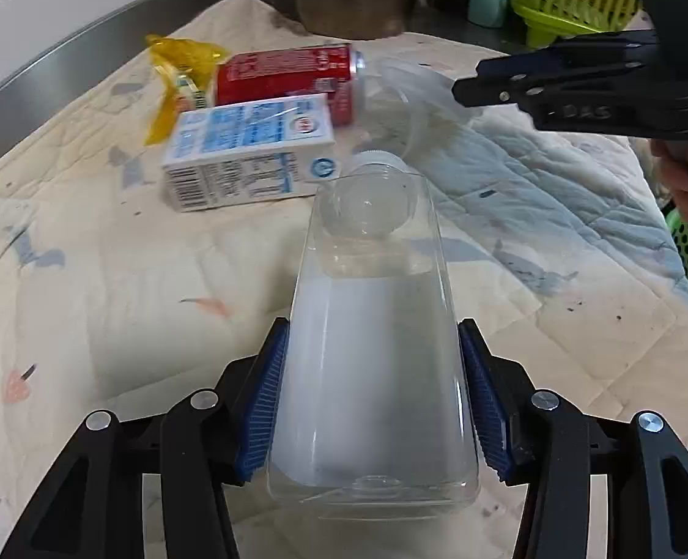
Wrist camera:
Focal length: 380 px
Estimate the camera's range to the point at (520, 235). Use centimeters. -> Roughly 21.0 cm from the viewpoint.
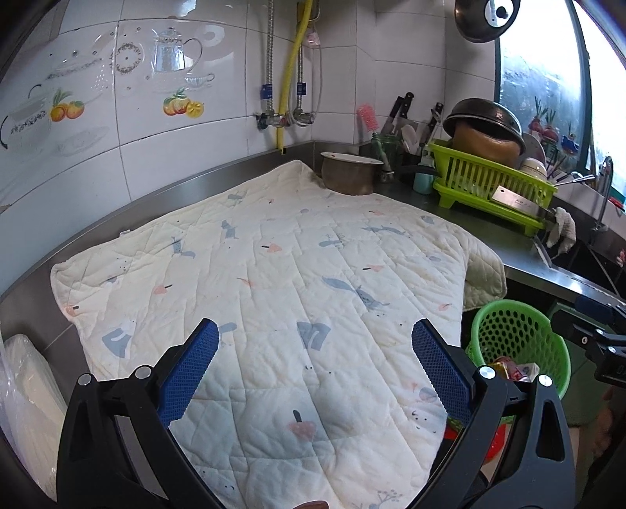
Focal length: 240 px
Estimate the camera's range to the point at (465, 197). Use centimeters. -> Roughly 56.9 cm from the viewpoint.
